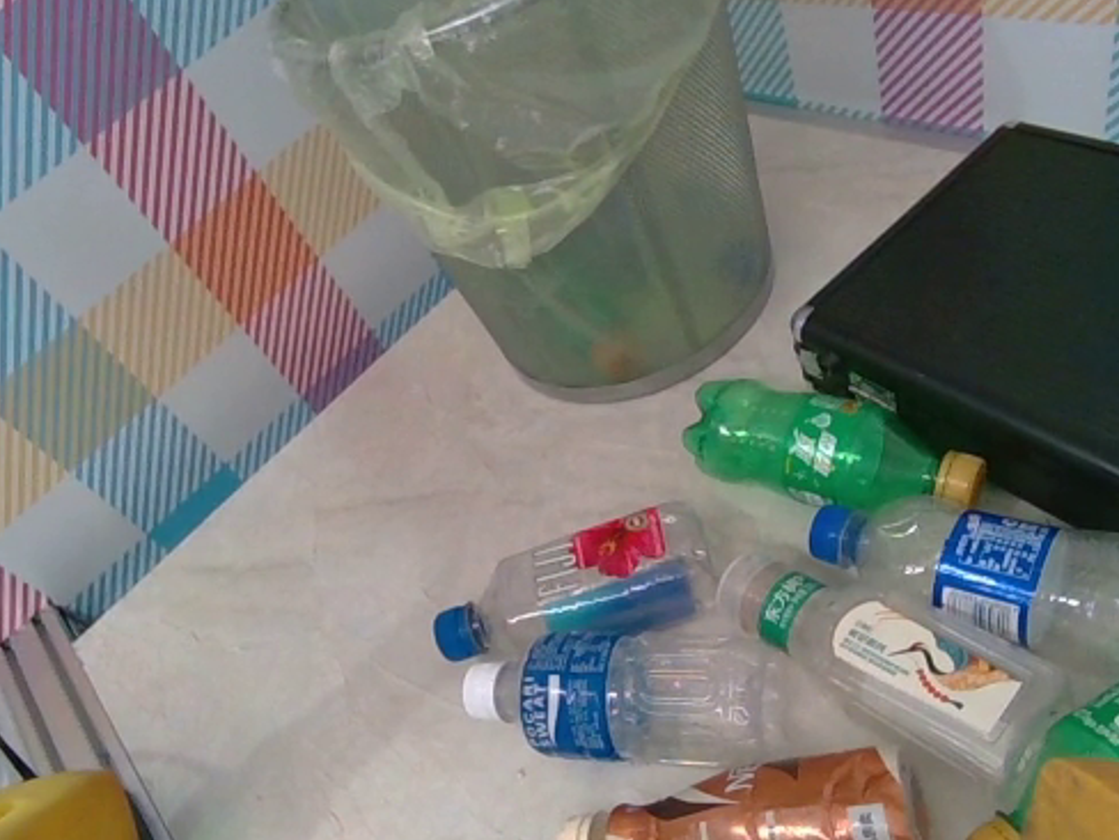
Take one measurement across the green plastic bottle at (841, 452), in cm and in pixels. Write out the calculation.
Real size: about 15.8 cm
Edges: (692, 424), (983, 480)
Size in pixels = sqrt((983 - 692)^2 + (480 - 424)^2) = 296 px
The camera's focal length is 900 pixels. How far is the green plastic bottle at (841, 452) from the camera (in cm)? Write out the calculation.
Distance = focal length * real size / size in pixels = 900 * 15.8 / 296 = 48.0 cm
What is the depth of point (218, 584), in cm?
66.9
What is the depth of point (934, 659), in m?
0.38
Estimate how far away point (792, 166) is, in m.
0.72
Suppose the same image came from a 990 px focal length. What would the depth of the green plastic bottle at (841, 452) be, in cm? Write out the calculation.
Distance = focal length * real size / size in pixels = 990 * 15.8 / 296 = 52.8 cm
